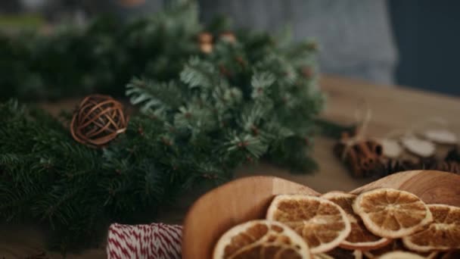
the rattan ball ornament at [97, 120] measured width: 6 centimetres.
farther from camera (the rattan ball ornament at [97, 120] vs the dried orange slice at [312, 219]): The rattan ball ornament.
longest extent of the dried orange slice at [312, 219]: 6 centimetres.
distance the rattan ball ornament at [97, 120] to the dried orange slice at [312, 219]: 24 centimetres.
